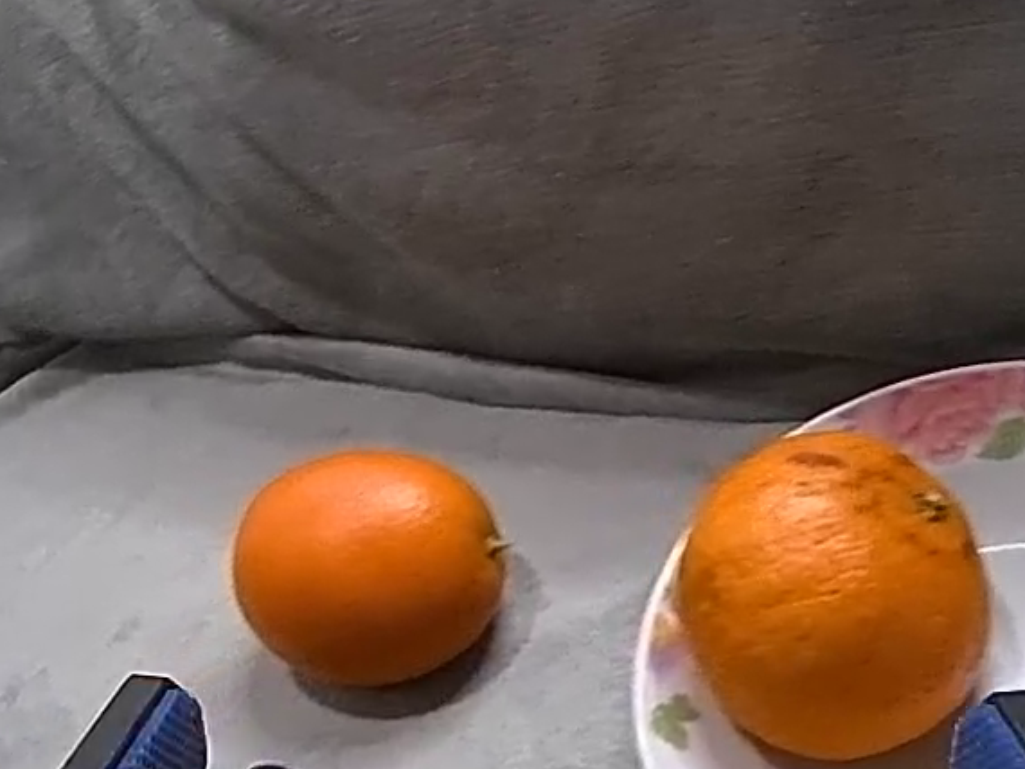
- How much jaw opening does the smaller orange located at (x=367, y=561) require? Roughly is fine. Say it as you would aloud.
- seven centimetres
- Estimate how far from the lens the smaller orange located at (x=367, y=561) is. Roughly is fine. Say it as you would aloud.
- twenty-seven centimetres
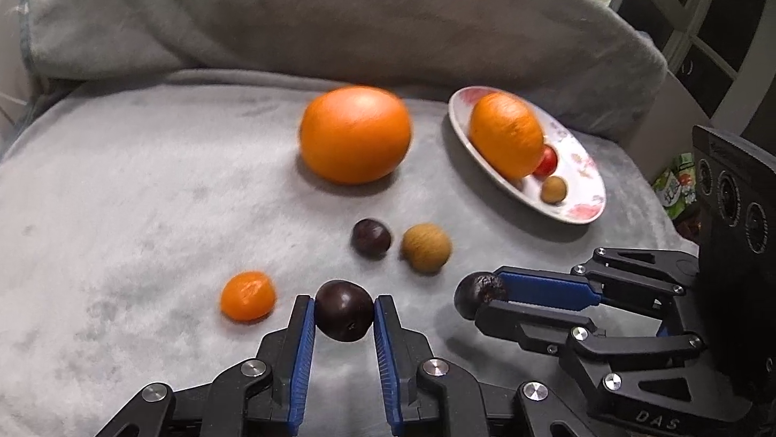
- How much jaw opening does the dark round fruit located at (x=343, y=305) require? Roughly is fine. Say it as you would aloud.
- two centimetres
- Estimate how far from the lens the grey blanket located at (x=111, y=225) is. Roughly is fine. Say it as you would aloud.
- sixteen centimetres
